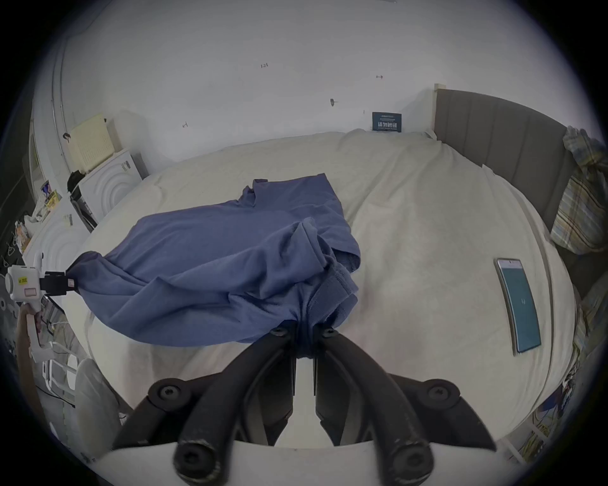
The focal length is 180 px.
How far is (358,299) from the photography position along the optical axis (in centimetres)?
20.1

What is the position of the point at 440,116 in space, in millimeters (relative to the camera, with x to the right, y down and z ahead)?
(704, -655, 593)

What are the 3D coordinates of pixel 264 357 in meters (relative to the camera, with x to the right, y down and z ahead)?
(-0.016, 0.048, 0.064)

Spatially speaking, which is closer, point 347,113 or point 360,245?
point 360,245

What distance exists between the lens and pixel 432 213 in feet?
0.901

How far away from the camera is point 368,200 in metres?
0.319

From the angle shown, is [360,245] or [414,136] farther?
[414,136]

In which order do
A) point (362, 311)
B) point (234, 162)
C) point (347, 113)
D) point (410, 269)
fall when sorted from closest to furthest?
1. point (362, 311)
2. point (410, 269)
3. point (234, 162)
4. point (347, 113)

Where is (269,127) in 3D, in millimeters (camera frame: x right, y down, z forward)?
(-206, -689, 921)

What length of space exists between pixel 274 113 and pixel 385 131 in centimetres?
64.3

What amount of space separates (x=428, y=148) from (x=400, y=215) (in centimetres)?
49.0

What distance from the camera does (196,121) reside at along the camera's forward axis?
0.883 metres

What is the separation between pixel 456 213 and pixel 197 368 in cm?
48.5

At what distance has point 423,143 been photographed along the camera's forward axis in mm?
569

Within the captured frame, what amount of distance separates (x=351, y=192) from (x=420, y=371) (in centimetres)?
32.4

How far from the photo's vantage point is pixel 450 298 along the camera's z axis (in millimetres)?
172

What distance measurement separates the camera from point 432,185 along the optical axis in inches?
13.08

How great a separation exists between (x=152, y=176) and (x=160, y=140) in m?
0.331

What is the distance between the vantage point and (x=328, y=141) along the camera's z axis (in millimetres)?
686

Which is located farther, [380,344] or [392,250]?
[392,250]

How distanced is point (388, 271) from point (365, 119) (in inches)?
38.87

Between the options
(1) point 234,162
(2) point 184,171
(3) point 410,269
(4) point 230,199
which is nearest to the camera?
(3) point 410,269

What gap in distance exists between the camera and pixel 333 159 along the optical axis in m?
0.508
